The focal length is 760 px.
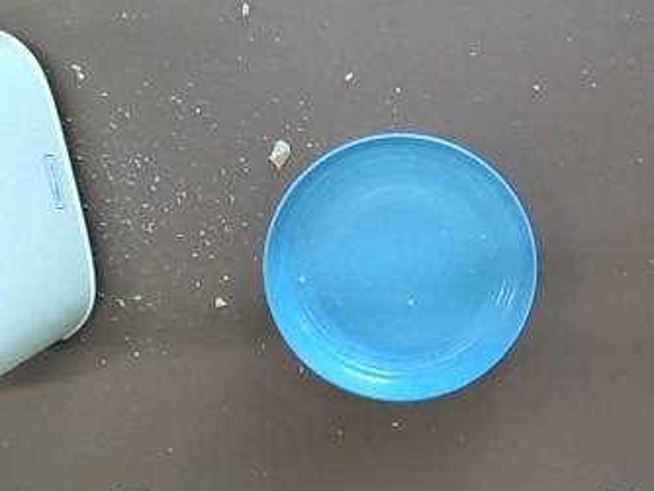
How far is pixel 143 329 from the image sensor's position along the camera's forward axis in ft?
1.970

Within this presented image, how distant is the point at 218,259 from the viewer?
0.585 m

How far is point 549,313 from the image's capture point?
566mm

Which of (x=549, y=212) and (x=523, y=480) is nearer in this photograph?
(x=549, y=212)

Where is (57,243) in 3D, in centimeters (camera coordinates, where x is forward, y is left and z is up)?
(53.1, 17.6, 0.2)

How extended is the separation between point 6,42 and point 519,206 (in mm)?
369

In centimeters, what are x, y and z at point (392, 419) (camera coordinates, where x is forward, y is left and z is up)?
(59.3, -5.3, -13.5)

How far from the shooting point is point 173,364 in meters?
0.603

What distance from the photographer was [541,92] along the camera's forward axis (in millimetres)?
539

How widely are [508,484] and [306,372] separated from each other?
183 mm

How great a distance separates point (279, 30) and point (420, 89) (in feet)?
0.360

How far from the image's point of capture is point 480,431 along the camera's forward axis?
58.7 centimetres

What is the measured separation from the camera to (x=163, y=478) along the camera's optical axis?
2.034 ft

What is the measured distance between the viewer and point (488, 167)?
20.84 inches

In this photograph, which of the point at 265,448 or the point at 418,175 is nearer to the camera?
the point at 418,175

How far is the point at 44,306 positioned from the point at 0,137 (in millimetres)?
108

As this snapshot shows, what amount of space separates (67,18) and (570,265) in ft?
1.343

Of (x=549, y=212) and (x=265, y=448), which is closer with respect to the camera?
(x=549, y=212)

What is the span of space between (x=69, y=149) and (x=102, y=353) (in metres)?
0.155

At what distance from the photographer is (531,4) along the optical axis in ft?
1.735

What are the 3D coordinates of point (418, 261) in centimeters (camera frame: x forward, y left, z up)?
(56.4, -6.9, -1.1)
